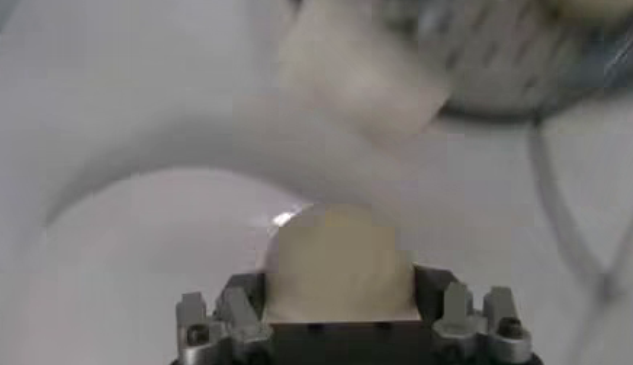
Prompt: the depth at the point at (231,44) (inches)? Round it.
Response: 16

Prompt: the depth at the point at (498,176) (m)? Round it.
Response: 0.47

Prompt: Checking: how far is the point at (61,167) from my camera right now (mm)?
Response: 393

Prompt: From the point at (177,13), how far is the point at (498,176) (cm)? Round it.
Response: 34

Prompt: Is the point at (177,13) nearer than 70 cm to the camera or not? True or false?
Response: True

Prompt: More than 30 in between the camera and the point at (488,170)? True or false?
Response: False

